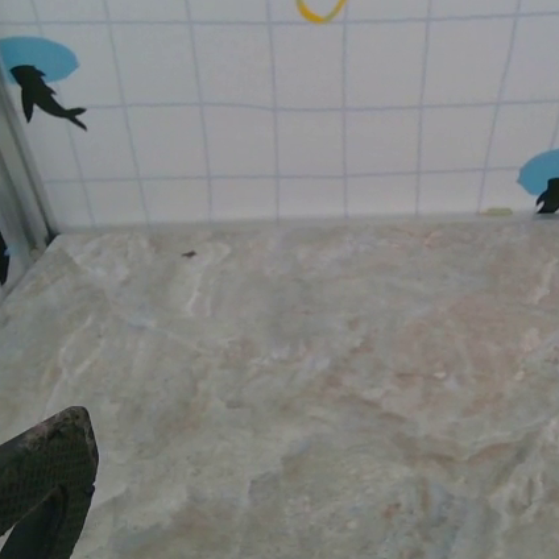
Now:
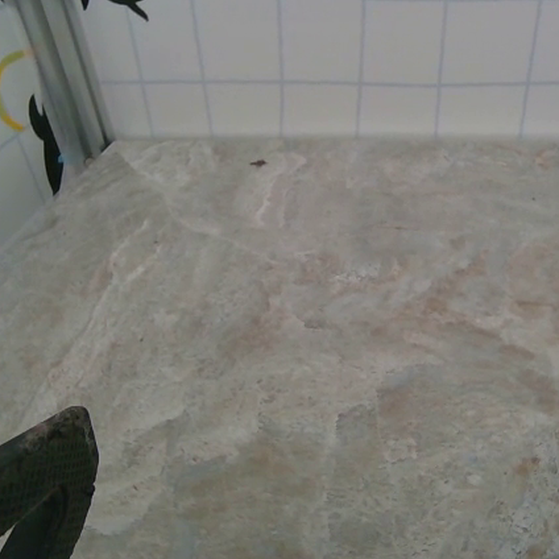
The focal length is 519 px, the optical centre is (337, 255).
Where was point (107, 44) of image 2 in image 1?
[49, 150]
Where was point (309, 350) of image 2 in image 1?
[229, 427]
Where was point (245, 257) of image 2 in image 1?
[177, 347]
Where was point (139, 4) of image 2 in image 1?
[78, 117]
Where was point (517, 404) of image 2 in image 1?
[389, 461]
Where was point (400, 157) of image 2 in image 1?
[311, 243]
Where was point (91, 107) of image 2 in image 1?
[35, 204]
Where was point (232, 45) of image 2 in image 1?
[163, 148]
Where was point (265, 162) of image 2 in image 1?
[195, 253]
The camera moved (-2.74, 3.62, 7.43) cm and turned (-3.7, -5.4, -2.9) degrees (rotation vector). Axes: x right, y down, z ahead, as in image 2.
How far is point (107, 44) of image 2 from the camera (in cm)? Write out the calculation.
Same point in image 1: (49, 150)
Lens distortion: small
Without the rotation = (49, 150) rotated by (3.7, 5.4, 2.9) degrees = (112, 107)
Parallax in y = 107 − 44 = 63 px
Pixels from centre = 107 − 255 = -148 px
Depth = (focal length × move down − pixels from centre × move ahead) / parallax = (519 × 3.62 − (-148) × 7.43) / 63 = (1878.78 − (-1099.64)) / 63 = 2978.42 / 63 = 47.3 cm
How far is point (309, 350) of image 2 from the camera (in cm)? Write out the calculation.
Same point in image 1: (229, 427)
Lens distortion: small
Without the rotation = (229, 427) rotated by (3.7, 5.4, 2.9) degrees = (273, 384)
Parallax in x = 273 − 309 = -36 px
Pixels from centre = 273 − 337 = -64 px
Depth = (focal length × move right − pixels from centre × move ahead) / parallax = (519 × (-2.74) − (-64) × 7.43) / (-36) = (-1422.06 − (-475.52)) / (-36) = -946.54 / (-36) = 26.3 cm
